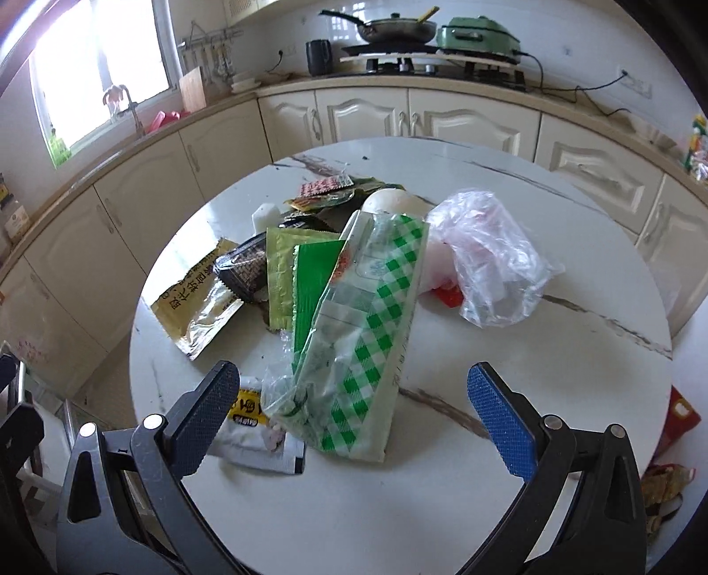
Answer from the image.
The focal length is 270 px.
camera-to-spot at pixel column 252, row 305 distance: 194 mm
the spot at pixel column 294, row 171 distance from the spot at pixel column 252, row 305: 241 mm
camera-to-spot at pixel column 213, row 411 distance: 82 mm
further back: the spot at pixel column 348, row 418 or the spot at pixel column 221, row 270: The spot at pixel column 221, row 270
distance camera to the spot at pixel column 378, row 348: 126 mm
